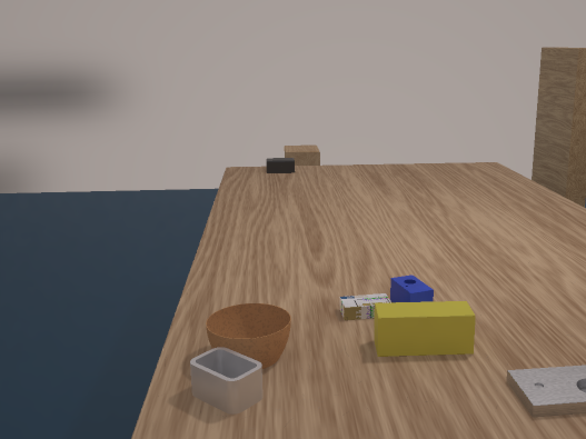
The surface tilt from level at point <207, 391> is 90 degrees.
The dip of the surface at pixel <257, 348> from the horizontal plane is 80 degrees.
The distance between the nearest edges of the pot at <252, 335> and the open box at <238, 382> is 0.5 cm.
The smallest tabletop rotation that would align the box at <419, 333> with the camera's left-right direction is 1 degree.
